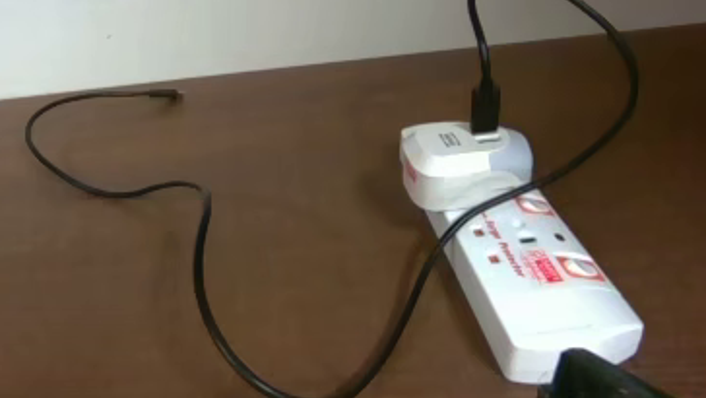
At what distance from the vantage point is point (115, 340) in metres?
0.324

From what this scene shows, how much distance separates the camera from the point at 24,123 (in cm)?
53.1

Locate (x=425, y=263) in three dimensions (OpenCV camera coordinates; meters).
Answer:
(0.039, 0.035, 0.373)

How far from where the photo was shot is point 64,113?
1.787ft

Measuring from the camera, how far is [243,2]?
0.573 metres

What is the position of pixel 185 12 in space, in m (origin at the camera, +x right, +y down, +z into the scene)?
(-0.157, -0.175, 0.565)

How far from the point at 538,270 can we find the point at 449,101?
0.247m

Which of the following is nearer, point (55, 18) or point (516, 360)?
point (516, 360)

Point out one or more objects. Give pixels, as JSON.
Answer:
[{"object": "cable", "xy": [200, 261]}]

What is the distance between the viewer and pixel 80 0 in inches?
21.14

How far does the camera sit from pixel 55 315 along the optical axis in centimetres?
33.8

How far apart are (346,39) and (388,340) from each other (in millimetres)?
366

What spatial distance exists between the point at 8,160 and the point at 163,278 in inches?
8.50

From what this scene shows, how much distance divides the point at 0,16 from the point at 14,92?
0.254 feet

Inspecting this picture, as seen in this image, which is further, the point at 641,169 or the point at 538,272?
the point at 641,169

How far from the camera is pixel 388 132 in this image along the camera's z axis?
507mm

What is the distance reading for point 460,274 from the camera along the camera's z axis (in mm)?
354

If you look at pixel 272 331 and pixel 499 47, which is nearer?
pixel 272 331
